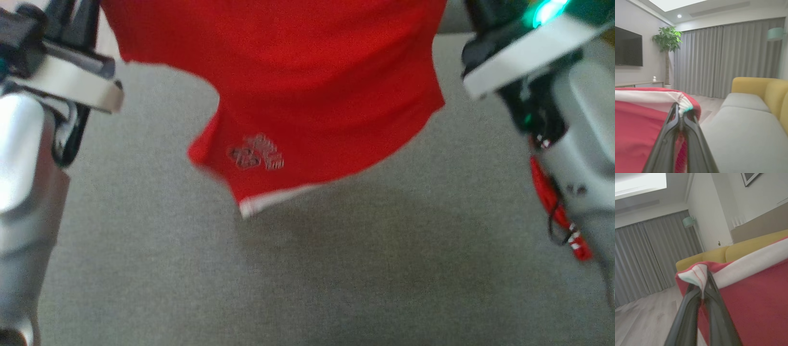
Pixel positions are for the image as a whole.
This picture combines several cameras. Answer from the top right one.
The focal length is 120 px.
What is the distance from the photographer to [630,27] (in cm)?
243.9

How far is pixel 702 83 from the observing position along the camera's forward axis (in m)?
3.872

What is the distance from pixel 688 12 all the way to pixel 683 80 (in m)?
2.005

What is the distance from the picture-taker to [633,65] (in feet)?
7.999

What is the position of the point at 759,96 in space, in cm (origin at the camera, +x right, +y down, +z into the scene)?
(112.6, 19.4, 253.7)

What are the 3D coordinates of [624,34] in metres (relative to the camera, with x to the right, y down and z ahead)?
(-1.542, -1.054, 2.219)

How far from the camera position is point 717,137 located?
72.5 centimetres

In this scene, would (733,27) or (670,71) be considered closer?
(733,27)

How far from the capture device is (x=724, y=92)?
3658 millimetres

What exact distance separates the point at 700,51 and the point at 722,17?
104.0 centimetres

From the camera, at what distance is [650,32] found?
3007 mm

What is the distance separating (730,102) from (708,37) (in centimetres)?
264.5

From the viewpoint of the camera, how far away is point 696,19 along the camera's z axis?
376.9 centimetres

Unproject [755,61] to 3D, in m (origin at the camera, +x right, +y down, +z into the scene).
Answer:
(1.367, -0.627, 3.359)

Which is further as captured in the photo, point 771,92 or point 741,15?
point 741,15

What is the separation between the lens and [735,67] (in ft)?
11.547

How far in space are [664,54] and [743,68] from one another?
230.4 cm

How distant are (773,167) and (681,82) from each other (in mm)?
3784

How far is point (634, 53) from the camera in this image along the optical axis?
2454 millimetres

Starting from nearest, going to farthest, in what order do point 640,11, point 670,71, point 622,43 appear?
point 622,43 < point 640,11 < point 670,71

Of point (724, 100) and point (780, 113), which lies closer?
point (780, 113)

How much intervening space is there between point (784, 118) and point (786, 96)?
209mm

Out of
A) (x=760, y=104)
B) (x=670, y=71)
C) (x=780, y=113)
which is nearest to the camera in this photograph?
(x=780, y=113)
